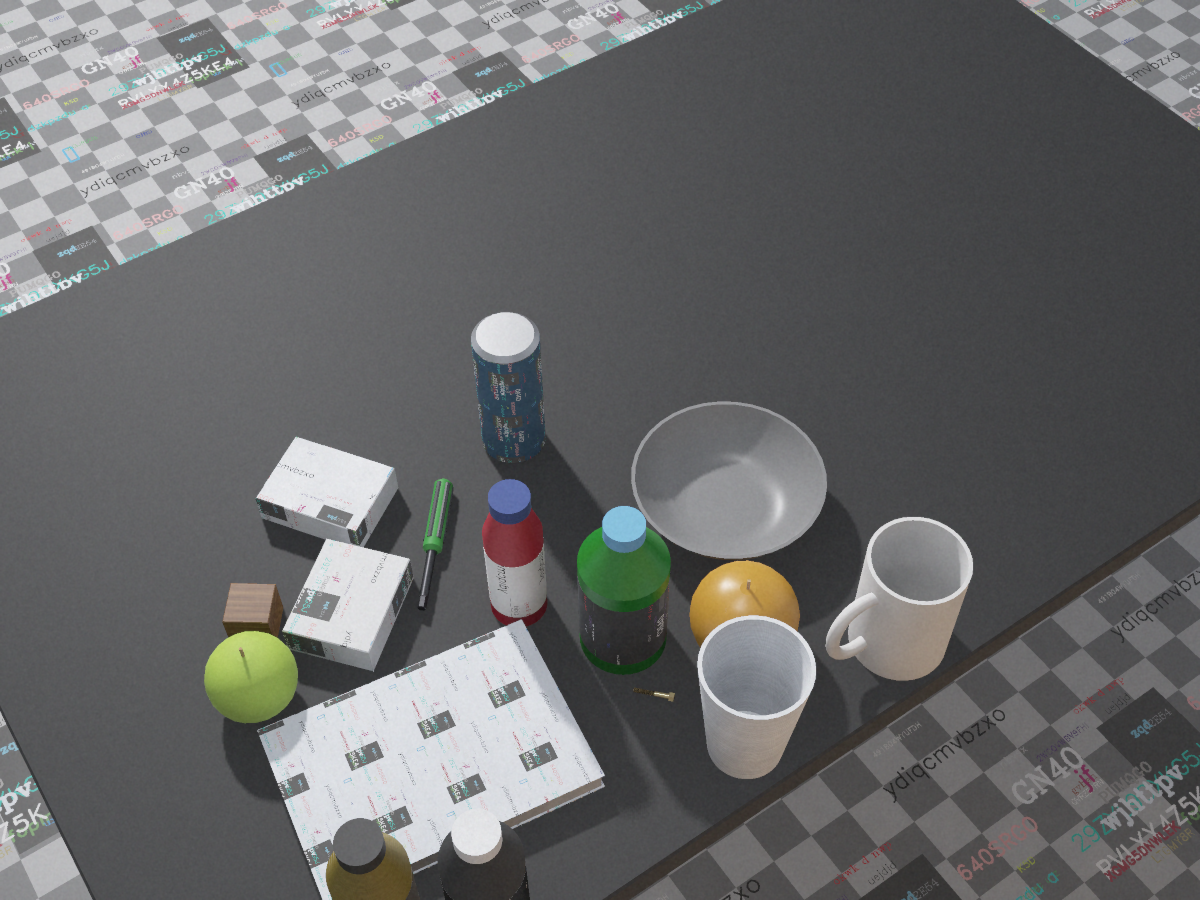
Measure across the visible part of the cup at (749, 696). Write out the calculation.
Actual size ~ 7.7 cm
Edge pixels: (702, 702), (811, 690)
Size in pixels = sqrt((811 - 702)**2 + (702 - 690)**2) = 110 px
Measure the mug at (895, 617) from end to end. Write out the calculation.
Actual size ~ 12.4 cm
Edge pixels: (875, 672), (932, 520)
Size in pixels = sqrt((932 - 875)**2 + (672 - 520)**2) = 162 px
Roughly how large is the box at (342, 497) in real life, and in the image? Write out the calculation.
Actual size ~ 9.6 cm
Edge pixels: (271, 474), (383, 511)
Size in pixels = sqrt((383 - 271)**2 + (511 - 474)**2) = 118 px
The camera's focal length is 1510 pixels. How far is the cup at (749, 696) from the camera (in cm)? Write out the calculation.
Depth = focal length * actual size / size in pixels = 1510 * 7.7 / 110 = 105.7 cm
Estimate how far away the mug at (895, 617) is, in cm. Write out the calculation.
Depth = focal length * actual size / size in pixels = 1510 * 12.4 / 162 = 115.6 cm
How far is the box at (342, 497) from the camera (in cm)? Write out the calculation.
Depth = focal length * actual size / size in pixels = 1510 * 9.6 / 118 = 122.8 cm
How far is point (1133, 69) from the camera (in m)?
2.54
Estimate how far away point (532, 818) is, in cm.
105.7
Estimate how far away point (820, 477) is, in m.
1.19
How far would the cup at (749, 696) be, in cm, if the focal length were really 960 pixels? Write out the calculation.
Depth = focal length * actual size / size in pixels = 960 * 7.7 / 110 = 67.2 cm
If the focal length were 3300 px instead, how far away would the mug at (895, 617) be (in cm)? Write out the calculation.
Depth = focal length * actual size / size in pixels = 3300 * 12.4 / 162 = 252.6 cm
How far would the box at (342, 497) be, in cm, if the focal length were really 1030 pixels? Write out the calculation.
Depth = focal length * actual size / size in pixels = 1030 * 9.6 / 118 = 83.8 cm
